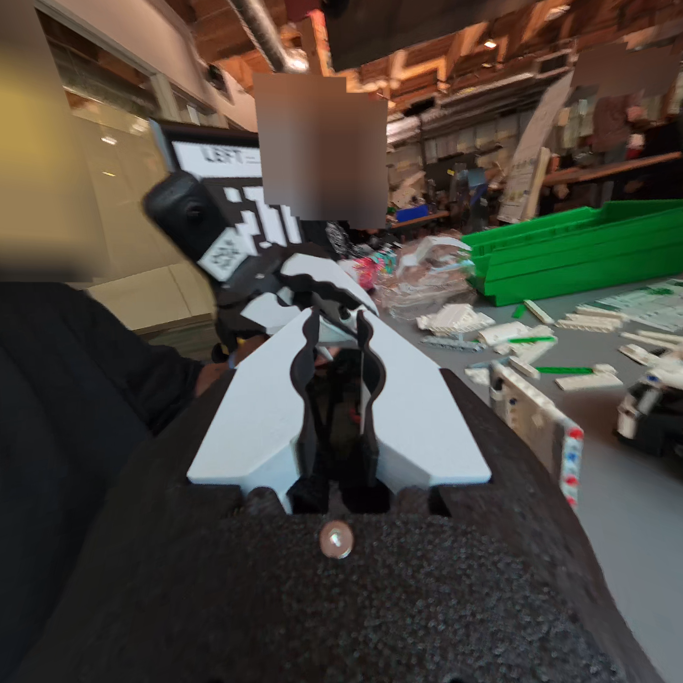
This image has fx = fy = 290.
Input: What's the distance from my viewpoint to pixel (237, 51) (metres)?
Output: About 3.176 m
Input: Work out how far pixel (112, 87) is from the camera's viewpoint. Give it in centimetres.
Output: About 264.9 cm
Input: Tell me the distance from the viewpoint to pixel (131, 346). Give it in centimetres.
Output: About 36.7 cm
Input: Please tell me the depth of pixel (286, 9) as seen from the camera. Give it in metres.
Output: About 2.941 m
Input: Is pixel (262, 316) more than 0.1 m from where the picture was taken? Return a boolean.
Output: True
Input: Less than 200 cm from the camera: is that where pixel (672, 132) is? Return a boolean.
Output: False
